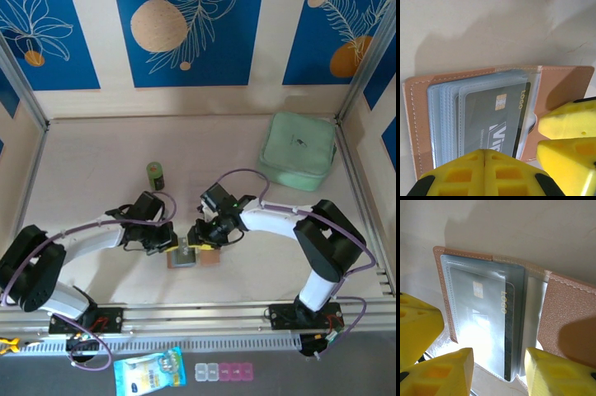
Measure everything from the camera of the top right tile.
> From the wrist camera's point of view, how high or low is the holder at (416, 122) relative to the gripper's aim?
up 2.1 centimeters
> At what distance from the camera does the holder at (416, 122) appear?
8.9 centimeters
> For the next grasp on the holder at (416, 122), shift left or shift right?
left
